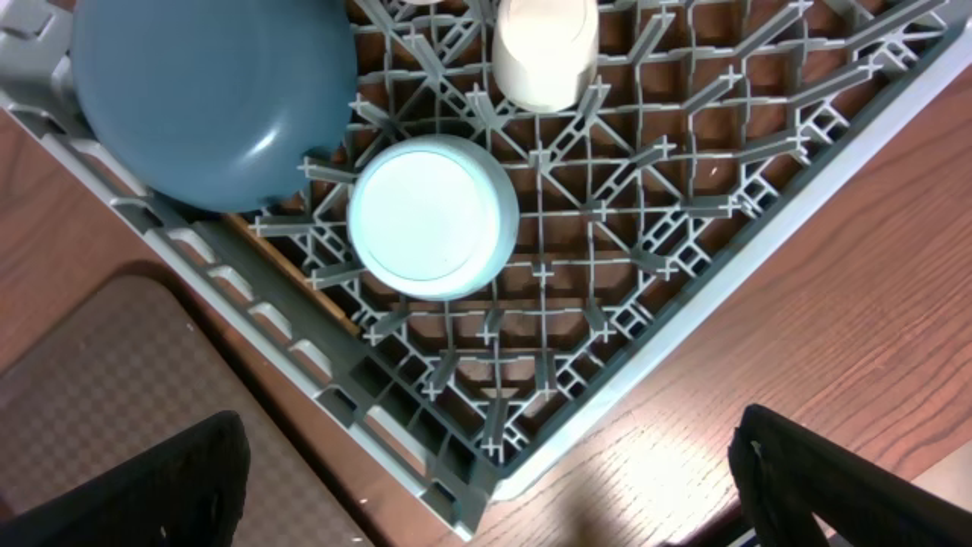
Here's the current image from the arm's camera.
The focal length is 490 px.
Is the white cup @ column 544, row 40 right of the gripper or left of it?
Right.
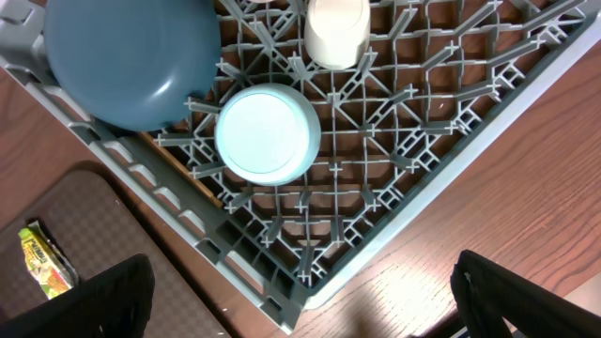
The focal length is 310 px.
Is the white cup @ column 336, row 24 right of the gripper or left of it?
Right.
